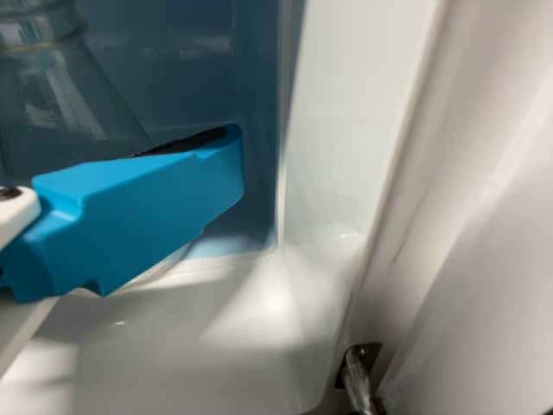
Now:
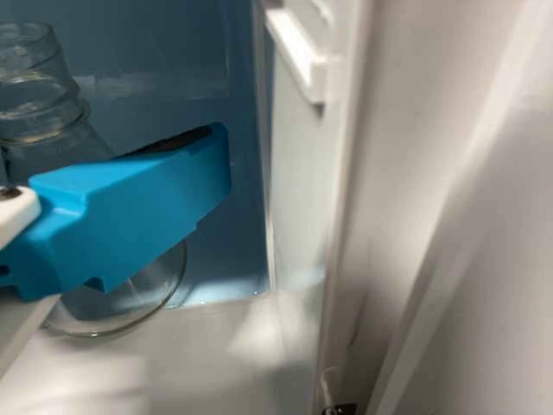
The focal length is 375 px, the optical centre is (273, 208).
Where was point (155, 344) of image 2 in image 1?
[153, 299]
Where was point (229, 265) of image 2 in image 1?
[231, 222]
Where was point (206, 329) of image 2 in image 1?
[209, 284]
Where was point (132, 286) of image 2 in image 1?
hidden
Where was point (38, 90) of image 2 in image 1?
out of view
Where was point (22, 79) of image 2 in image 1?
out of view
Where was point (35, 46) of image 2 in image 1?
out of view
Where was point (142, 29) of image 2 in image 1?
out of view
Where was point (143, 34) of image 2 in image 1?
out of view
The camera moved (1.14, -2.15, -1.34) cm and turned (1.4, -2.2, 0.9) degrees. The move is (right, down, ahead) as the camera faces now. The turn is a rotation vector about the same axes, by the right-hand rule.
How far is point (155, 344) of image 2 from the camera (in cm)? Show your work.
Same point in image 1: (153, 299)
Lens distortion: small
Corrected for the turn = (153, 299) rotated by (-1.4, 2.2, -0.9) degrees = (169, 309)
Parallax in y = 309 - 344 = -35 px
Pixels from centre = 309 - 208 = 101 px
Depth = (focal length * move down - pixels from centre * move ahead) / parallax = (375 * (-2.15) - 101 * (-1.34)) / (-35) = (-806.25 - (-135.34)) / (-35) = -670.91 / (-35) = 19.2 cm
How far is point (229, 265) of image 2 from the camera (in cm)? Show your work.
Same point in image 1: (231, 222)
Lens distortion: small
Corrected for the turn = (231, 222) rotated by (-1.4, 2.2, -0.9) degrees = (246, 232)
Parallax in y = 232 - 265 = -33 px
Pixels from centre = 232 - 208 = 24 px
Depth = (focal length * move down - pixels from centre * move ahead) / parallax = (375 * (-2.15) - 24 * (-1.34)) / (-33) = (-806.25 - (-32.16)) / (-33) = -774.09 / (-33) = 23.5 cm
